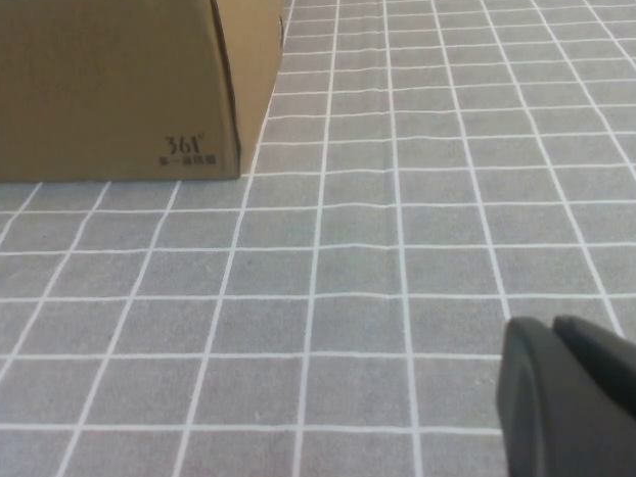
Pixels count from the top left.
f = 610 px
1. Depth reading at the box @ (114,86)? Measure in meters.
0.37 metres
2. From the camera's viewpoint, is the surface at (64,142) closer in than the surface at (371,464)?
no
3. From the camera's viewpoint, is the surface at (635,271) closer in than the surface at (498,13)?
yes
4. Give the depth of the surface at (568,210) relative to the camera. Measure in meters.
0.36 metres
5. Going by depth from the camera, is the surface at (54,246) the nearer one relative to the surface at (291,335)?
no
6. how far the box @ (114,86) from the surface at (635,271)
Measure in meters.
0.31 metres
